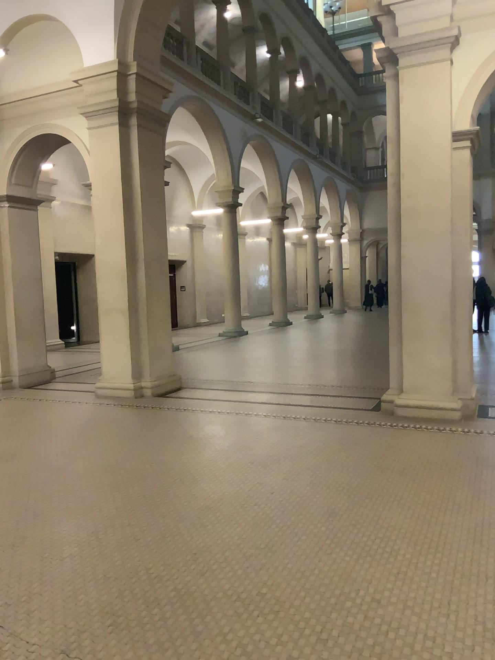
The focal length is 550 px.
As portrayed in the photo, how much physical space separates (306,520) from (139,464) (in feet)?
5.92

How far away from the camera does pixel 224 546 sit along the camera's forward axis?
3.27 meters

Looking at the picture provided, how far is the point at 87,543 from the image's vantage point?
11.0ft

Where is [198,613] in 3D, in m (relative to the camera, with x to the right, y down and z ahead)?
(-0.23, 1.39, 2.62)

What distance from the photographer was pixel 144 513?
12.4 ft

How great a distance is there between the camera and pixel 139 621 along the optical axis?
2576 millimetres

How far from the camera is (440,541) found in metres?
3.24

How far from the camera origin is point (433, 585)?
2787mm

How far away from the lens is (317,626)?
249 centimetres

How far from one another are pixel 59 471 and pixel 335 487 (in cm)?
232

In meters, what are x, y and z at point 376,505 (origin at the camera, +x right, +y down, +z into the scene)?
(0.90, 1.27, 3.79)

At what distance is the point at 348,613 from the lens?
2572mm

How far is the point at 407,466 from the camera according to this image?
450 cm

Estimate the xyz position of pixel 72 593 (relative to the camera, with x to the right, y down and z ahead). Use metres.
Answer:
(-0.90, 1.40, 2.83)
